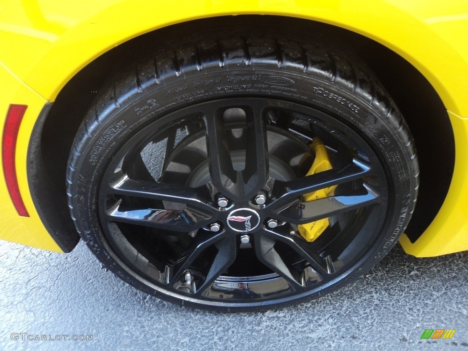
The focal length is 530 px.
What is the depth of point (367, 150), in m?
0.947
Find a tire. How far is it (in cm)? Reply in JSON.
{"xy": [241, 174], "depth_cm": 101.7}
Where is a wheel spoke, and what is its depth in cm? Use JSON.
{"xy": [326, 208], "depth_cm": 104.3}
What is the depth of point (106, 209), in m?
1.009
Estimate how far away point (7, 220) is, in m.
1.021
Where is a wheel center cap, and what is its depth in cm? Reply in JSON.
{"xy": [243, 220], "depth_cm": 103.8}
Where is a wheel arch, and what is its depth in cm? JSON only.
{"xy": [349, 41], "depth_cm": 97.7}
